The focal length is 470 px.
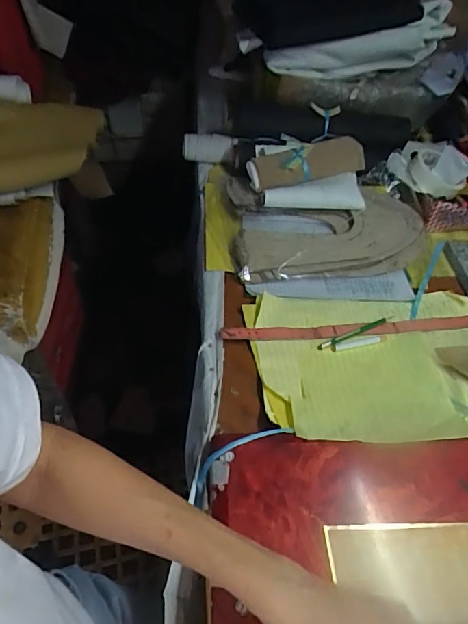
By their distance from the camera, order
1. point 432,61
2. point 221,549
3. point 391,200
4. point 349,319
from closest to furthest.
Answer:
point 221,549 < point 349,319 < point 391,200 < point 432,61

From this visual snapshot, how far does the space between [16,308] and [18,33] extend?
626 millimetres

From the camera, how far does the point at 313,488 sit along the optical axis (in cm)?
44.7

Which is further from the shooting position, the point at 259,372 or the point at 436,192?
the point at 436,192

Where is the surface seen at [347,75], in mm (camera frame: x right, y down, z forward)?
(236, -487, 1004)

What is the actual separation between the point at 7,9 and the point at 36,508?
98.9 cm

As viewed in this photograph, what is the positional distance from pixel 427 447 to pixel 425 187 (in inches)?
21.42

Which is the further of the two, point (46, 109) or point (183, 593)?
point (46, 109)

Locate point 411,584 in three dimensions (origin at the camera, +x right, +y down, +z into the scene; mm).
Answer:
(150, 230, 386)

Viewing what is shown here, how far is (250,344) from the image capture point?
0.605m

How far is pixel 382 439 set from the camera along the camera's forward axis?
0.490 metres

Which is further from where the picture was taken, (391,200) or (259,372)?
(391,200)

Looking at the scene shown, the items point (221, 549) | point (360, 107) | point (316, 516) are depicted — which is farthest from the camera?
point (360, 107)

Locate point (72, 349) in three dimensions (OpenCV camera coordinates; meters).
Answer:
(-0.475, 0.111, 1.388)

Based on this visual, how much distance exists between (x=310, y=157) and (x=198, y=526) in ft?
2.244

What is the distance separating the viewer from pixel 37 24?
3.330ft

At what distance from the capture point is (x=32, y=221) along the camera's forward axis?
836 mm

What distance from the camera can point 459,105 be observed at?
3.459 feet

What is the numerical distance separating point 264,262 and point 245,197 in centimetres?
13.1

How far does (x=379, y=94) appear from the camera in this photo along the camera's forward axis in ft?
3.297

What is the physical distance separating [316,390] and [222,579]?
274 millimetres

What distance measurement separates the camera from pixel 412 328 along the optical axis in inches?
26.03

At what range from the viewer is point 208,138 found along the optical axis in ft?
2.994
